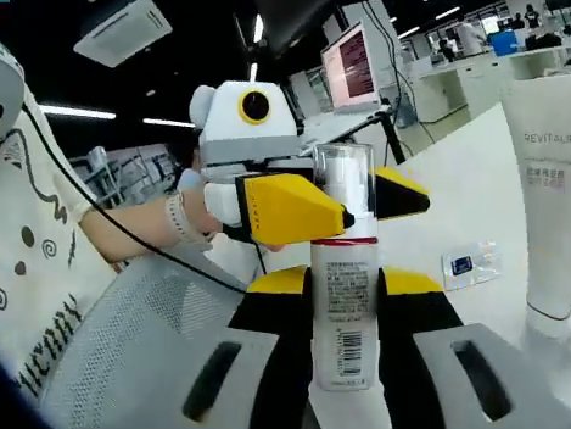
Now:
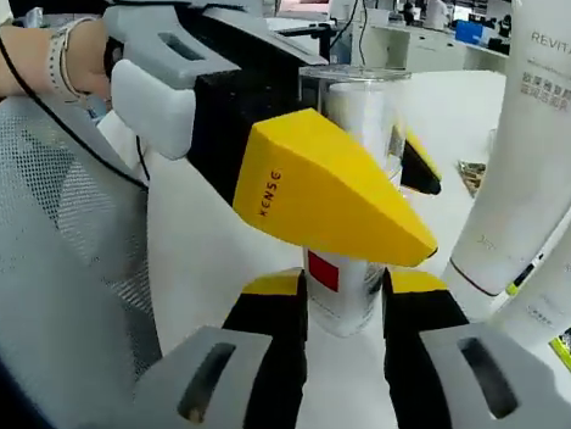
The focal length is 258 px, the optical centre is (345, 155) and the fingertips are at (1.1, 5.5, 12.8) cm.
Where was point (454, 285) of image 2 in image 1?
[535, 320]
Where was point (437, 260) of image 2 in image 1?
[516, 305]
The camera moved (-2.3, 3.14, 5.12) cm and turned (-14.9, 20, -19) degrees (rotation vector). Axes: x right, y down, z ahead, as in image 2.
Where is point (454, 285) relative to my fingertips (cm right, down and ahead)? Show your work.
Same point in image 1: (535, 320)
Lens distortion: too large to triangulate
Depth by eye ≈ 13.5 cm
Right of the camera ≈ 6.8 cm
Down from the camera ≈ 8.1 cm
Offset = (right, down, depth) − fingertips = (6.8, 8.1, 13.5) − (1.1, 5.5, 12.8) = (5.7, 2.6, 0.7) cm
If I closed now, would that point be between the fingertips? no
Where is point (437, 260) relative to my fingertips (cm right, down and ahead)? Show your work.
Same point in image 1: (516, 305)
Lens distortion: too large to triangulate
Depth by eye ≈ 17.4 cm
Right of the camera ≈ 6.9 cm
Down from the camera ≈ 7.9 cm
Offset = (right, down, depth) − fingertips = (6.9, 7.9, 17.4) − (1.1, 5.5, 12.8) = (5.8, 2.4, 4.6) cm
If I closed now, would that point be between the fingertips? no
